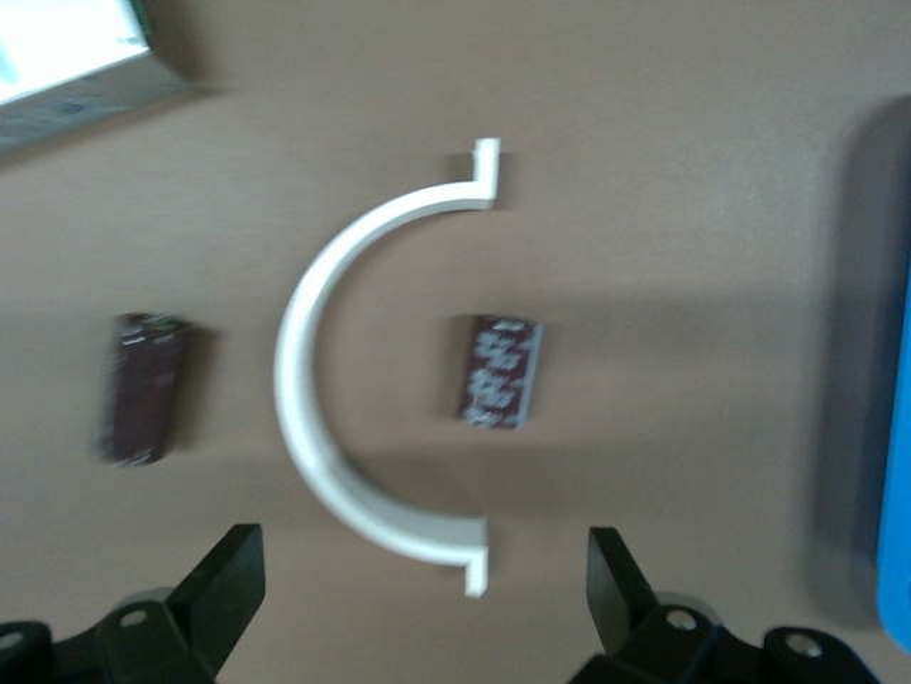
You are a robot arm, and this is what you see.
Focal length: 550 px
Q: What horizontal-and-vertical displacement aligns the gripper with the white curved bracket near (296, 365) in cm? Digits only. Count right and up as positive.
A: [-6.0, +4.8]
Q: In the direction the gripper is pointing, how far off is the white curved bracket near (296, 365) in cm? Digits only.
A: 7.7
